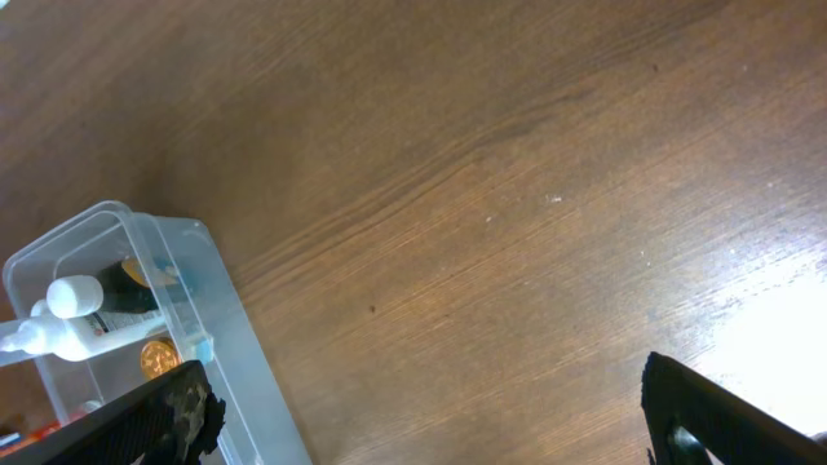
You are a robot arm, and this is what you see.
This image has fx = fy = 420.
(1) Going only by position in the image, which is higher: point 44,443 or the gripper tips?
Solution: In the image, the gripper tips appear higher than point 44,443.
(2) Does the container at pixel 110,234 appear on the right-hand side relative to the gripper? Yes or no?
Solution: No
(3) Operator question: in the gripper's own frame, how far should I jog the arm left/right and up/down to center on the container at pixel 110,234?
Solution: The gripper should go 9.8 in to the left and 2.9 in down.
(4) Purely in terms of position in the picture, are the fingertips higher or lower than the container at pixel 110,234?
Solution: In the picture, the fingertips appear lower than the container at pixel 110,234.
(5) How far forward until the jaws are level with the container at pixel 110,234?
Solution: About 9.3 in along the axis.
